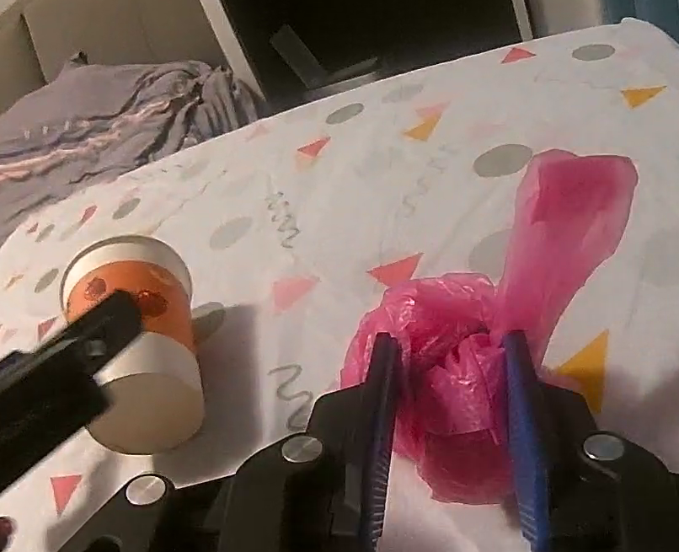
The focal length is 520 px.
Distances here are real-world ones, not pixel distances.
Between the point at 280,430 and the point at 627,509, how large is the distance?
15.4 centimetres

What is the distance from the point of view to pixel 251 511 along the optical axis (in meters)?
0.068

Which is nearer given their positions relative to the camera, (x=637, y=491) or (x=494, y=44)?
(x=637, y=491)

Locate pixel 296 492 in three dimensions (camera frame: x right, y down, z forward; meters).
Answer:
(-0.007, 0.032, 0.074)

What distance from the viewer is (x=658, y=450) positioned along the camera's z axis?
12.6cm

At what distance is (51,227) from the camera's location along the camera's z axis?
527mm

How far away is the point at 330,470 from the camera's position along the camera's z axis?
80 millimetres

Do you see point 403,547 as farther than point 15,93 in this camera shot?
No

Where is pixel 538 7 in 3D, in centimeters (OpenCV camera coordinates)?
(42.9, -60.5, 100.0)

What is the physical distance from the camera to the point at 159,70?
1405 mm

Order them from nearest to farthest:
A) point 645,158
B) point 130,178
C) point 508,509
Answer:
point 508,509 → point 645,158 → point 130,178

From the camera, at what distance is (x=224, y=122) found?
1.209 m

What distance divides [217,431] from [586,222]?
166 mm

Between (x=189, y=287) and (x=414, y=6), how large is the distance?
121.6 cm

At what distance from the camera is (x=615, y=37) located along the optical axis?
12.70 inches

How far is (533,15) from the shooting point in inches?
40.12

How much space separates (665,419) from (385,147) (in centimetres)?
24.4

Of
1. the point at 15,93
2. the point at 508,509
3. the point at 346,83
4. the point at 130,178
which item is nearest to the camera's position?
the point at 508,509

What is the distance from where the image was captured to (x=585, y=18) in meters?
0.983

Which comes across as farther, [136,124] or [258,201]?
[136,124]

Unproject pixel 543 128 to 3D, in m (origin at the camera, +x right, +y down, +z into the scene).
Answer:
(0.114, -0.083, 0.271)

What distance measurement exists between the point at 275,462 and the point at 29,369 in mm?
92

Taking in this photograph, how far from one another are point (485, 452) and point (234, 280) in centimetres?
19.8
